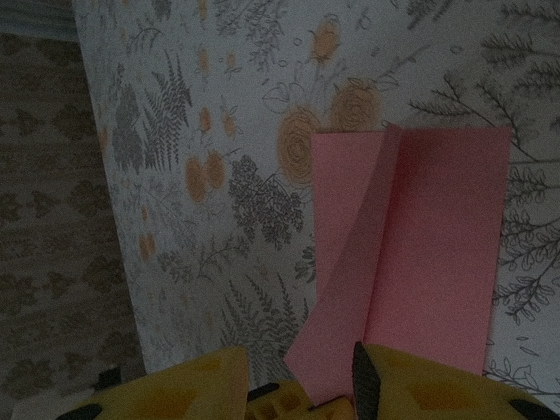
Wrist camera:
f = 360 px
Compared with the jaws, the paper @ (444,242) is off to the right.
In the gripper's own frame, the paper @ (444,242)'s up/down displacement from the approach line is 6 mm up.
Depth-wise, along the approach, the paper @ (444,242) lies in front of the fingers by 54 mm.
